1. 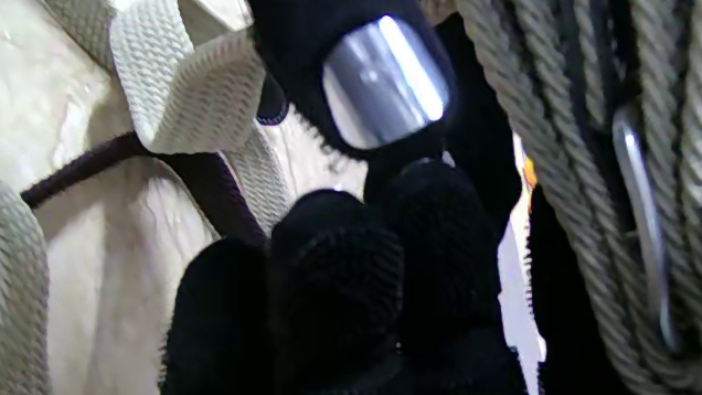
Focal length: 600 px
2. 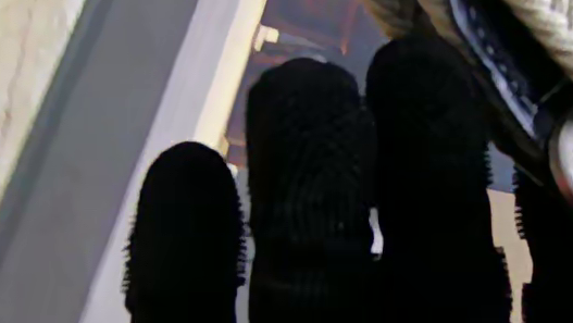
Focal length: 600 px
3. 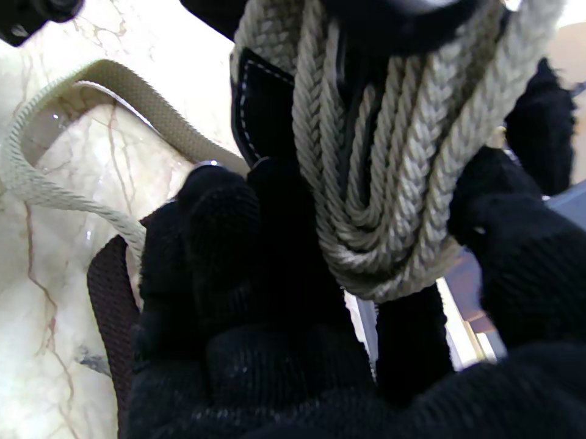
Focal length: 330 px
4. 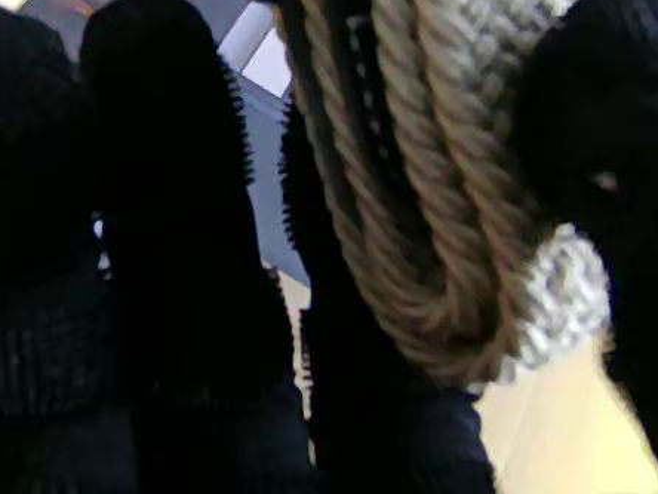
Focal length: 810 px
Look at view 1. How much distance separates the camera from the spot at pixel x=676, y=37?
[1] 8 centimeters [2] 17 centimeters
[1]
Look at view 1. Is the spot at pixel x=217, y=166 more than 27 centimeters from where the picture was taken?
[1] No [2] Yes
[2]
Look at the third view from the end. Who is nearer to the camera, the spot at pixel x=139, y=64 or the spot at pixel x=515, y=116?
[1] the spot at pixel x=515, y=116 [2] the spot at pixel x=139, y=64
[1]
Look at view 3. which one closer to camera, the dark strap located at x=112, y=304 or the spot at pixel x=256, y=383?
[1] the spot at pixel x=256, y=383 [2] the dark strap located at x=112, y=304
[1]
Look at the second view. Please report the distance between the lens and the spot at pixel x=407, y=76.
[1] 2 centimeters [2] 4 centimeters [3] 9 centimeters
[3]
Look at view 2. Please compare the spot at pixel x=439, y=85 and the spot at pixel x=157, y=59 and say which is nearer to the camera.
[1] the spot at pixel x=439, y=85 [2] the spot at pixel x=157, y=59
[1]
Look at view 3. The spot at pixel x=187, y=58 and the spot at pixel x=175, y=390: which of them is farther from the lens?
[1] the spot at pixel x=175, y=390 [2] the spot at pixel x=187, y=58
[2]
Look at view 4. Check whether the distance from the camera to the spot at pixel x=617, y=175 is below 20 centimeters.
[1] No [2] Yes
[2]
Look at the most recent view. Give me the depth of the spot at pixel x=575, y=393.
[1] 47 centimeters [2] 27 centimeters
[1]
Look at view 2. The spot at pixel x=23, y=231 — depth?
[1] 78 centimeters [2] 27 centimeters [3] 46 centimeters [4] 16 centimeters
[3]
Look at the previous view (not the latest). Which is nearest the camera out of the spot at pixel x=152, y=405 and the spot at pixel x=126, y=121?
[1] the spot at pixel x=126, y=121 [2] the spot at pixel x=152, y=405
[2]
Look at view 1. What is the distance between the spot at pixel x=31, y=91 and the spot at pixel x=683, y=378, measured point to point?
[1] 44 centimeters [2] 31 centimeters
[2]
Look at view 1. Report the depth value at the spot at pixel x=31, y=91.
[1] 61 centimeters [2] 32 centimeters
[2]
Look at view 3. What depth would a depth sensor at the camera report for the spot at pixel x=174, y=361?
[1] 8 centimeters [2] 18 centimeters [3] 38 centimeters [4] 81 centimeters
[1]
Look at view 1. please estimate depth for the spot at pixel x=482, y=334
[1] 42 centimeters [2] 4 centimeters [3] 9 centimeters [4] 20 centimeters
[3]
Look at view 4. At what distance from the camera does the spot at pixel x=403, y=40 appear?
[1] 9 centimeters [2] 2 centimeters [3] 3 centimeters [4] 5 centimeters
[1]
